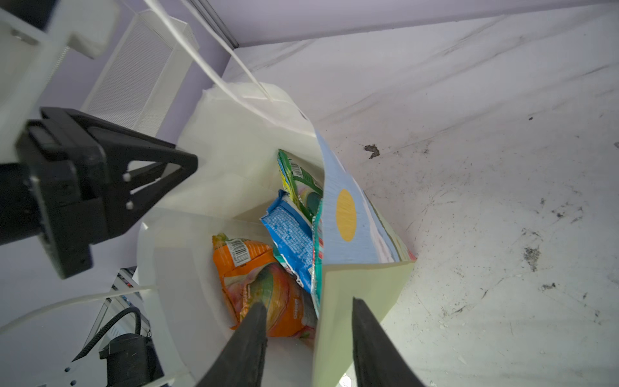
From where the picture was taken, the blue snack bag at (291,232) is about 21.3 cm away.
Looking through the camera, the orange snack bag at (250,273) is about 22.7 cm away.
